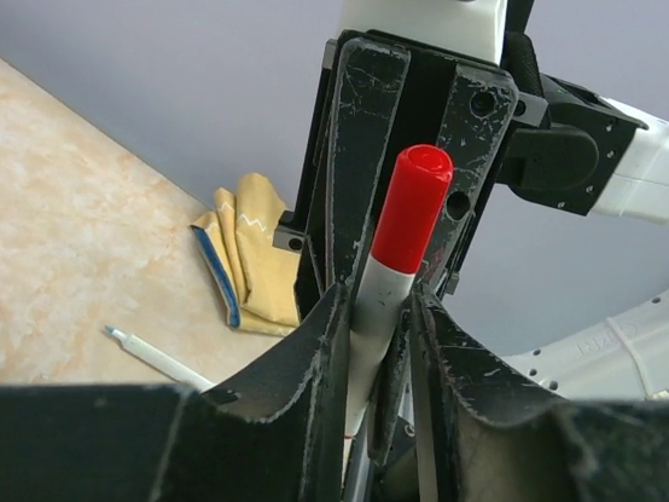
Quick check: how far is the red cap at pixel column 422, row 174 from the white pen at pixel column 151, row 356? Use a full sentence.
The actual distance between the red cap at pixel column 422, row 174 and the white pen at pixel column 151, row 356 is close to 0.382 meters.
What's the minimum gripper opening that fits around the red cap? Use a full sentence.
The red cap is approximately 0.013 meters in width.
Give the true size of the red cap along its longest axis. Use a full sentence.
Tip to tip, the red cap measures about 0.032 meters.
The white pen and the red cap: which one is nearer to the camera? Use a full sentence.
Between the white pen and the red cap, the lens is nearest to the red cap.
